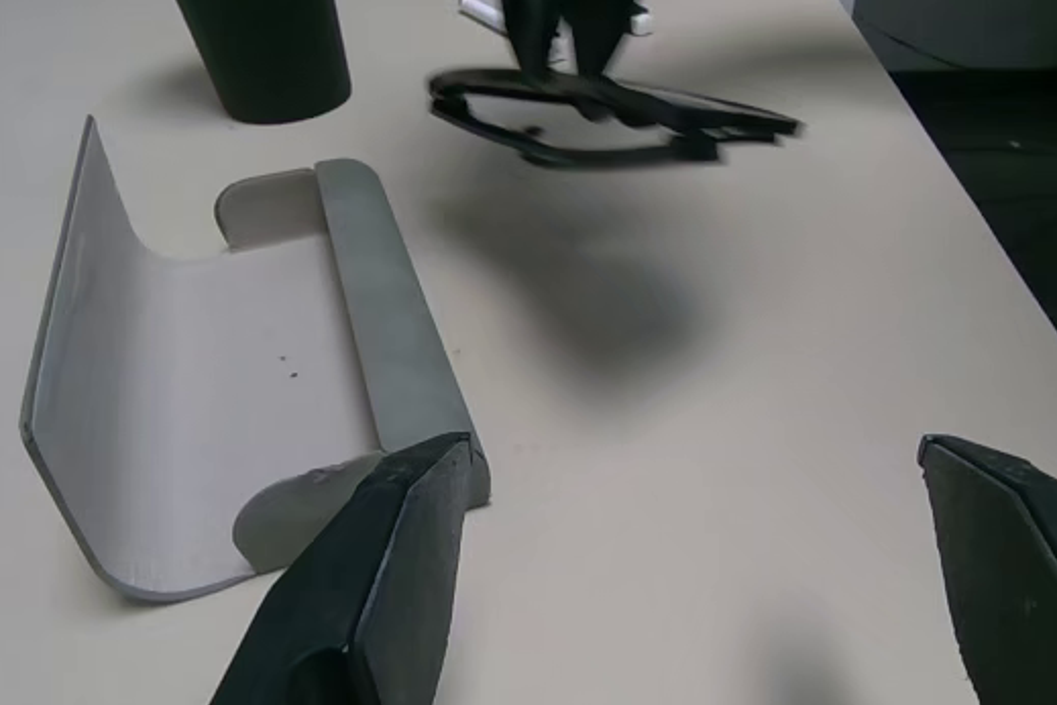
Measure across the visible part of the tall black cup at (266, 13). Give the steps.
Real size ≈ 6.1 cm
Endpoints: (190, 28), (332, 1)
Size in the image = √((332 - 190)² + (28 - 1)²) = 145 px
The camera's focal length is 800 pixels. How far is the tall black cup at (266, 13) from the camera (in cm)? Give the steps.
Distance from the camera = focal length × real size / size in the image = 800 × 6.1 / 145 = 33.7 cm
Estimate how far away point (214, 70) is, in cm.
35.6
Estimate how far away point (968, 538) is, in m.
0.108
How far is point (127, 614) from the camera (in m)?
0.177
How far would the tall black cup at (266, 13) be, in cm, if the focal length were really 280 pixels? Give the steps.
Distance from the camera = focal length × real size / size in the image = 280 × 6.1 / 145 = 11.8 cm
